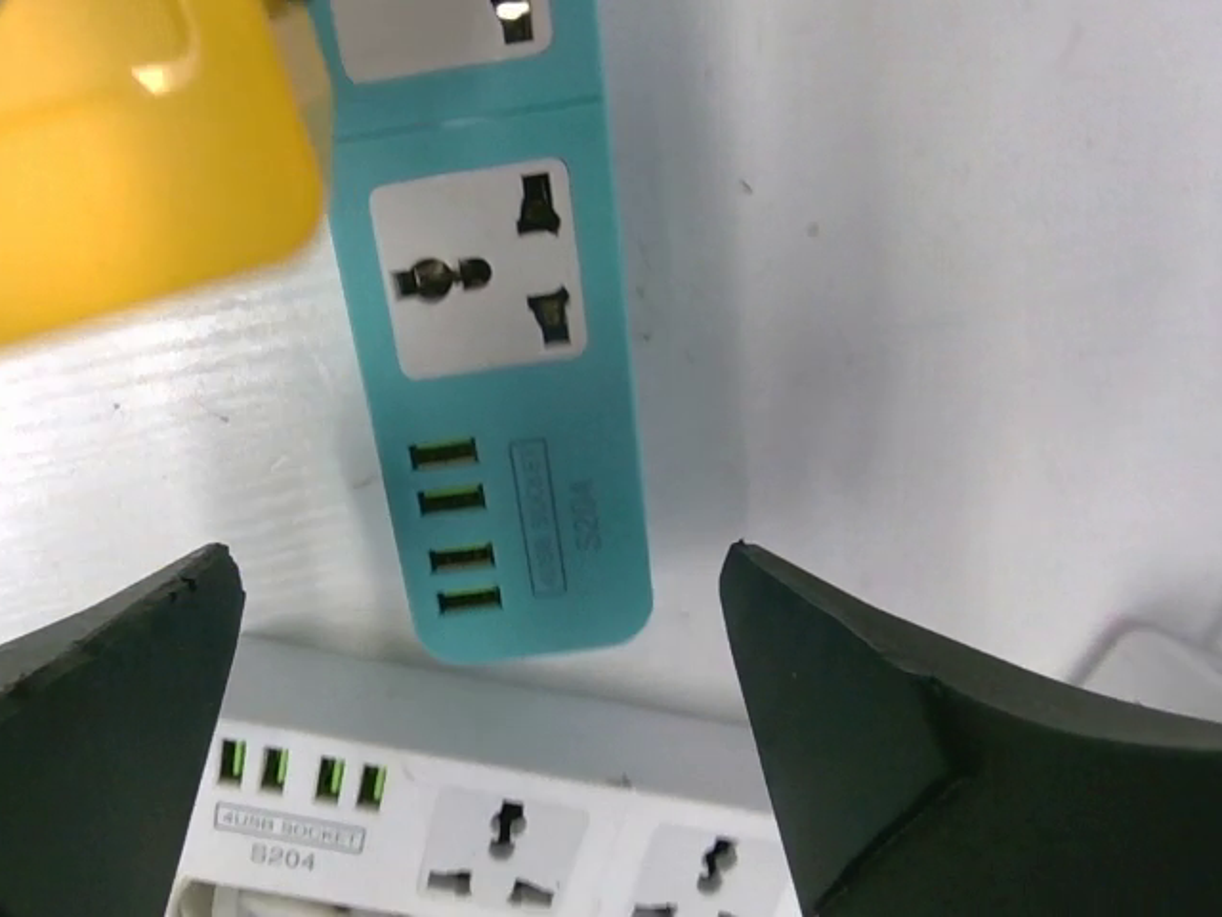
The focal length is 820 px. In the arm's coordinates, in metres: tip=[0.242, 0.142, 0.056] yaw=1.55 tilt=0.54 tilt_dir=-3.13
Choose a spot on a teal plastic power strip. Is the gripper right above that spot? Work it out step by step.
Teal plastic power strip: at (470, 209)
Where the gripper would land: (483, 535)
Error right in the image ≈ -0.002 m
Error up in the image ≈ 0.060 m
Image right, in the arm's axes = (cos(yaw), sin(yaw)) = (cos(1.55), sin(1.55)) = (0.021, 1.000)
Image up, in the arm's axes = (-sin(yaw), cos(yaw)) = (-1.000, 0.021)
Move = error right · image right + error up · image up = -0.002 · (0.021, 1.000) + 0.060 · (-1.000, 0.021) = (-0.060, -0.001) m
Goal = tip + move = (0.242, 0.142) + (-0.060, -0.001) = (0.182, 0.141) m
Distance to move = √((-0.060)² + (-0.001)²) = 0.060 m
Lined up (within 0.02 m)? 0.060 ≥ 0.02, so no
